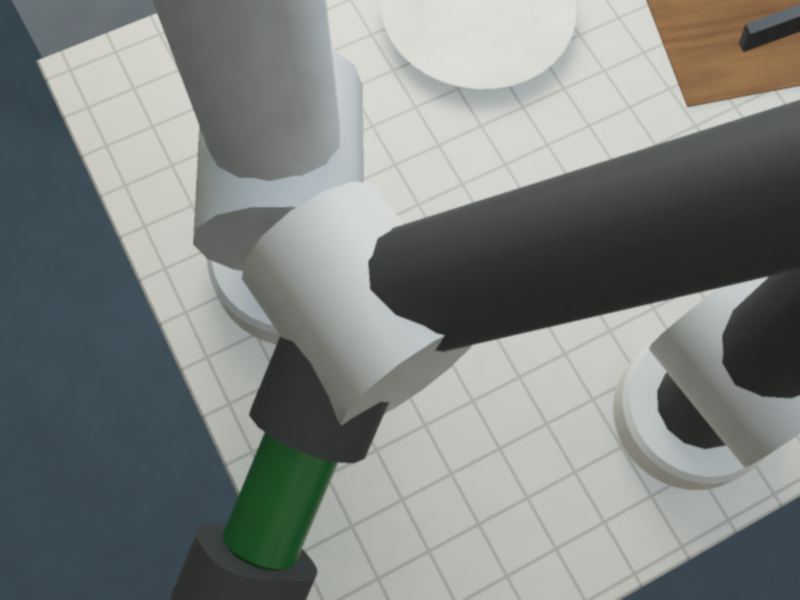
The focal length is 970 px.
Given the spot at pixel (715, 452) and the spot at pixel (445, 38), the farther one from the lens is the spot at pixel (445, 38).
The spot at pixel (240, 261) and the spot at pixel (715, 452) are 13.3 inches apart.
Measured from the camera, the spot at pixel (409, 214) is 29.0 inches away.
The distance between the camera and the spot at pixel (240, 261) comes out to 22.5 inches.
